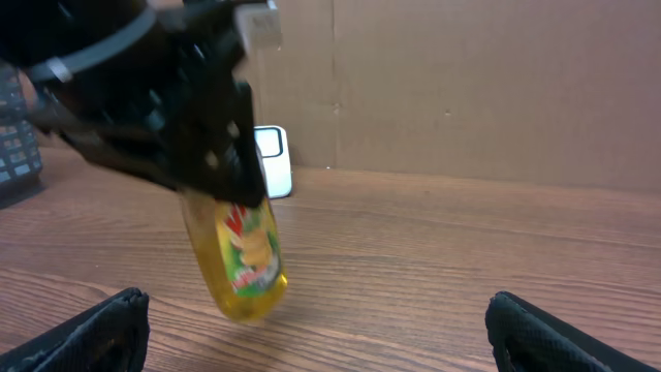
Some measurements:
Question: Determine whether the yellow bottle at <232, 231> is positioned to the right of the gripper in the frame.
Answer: No.

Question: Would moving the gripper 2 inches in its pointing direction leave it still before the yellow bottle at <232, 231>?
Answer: Yes.

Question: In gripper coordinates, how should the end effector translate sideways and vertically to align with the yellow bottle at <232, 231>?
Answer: 2.4 inches left / 1.8 inches down.

